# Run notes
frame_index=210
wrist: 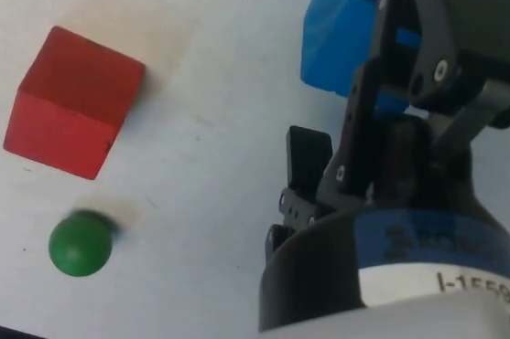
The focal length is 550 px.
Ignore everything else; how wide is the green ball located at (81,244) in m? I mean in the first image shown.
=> 0.042 meters
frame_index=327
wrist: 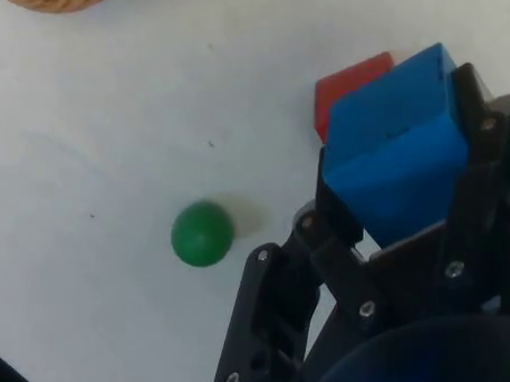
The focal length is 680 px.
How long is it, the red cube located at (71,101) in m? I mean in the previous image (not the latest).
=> 0.068 meters
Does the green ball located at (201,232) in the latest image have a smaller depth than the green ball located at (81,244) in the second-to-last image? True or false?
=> false
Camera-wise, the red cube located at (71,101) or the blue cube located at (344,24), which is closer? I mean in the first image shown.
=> the blue cube
